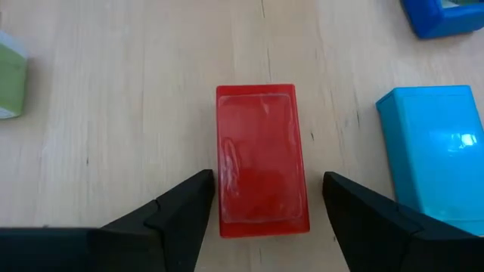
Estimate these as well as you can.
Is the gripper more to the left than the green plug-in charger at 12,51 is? No
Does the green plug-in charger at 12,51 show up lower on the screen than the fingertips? No
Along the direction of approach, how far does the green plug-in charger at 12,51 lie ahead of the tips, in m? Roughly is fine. 0.02
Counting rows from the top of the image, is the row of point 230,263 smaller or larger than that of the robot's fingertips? Larger
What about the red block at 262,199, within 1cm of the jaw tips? No
